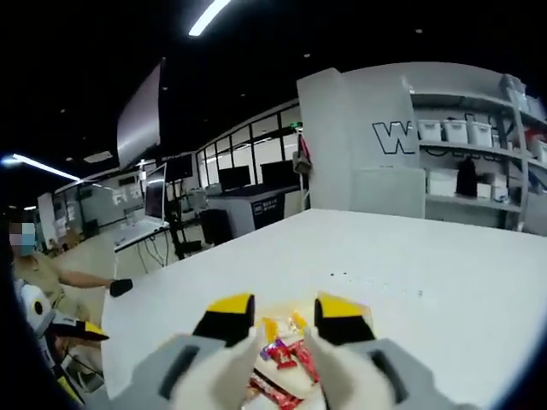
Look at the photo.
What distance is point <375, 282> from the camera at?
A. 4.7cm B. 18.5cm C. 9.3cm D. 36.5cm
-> D. 36.5cm
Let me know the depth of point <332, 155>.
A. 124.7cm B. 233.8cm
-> B. 233.8cm
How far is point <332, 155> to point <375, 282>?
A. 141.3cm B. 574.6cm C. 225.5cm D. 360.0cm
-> C. 225.5cm
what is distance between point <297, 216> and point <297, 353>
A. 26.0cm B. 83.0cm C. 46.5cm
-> B. 83.0cm
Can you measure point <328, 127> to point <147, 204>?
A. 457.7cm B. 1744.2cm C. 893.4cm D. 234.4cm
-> D. 234.4cm
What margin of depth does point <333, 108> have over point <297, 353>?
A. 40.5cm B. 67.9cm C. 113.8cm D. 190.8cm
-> D. 190.8cm
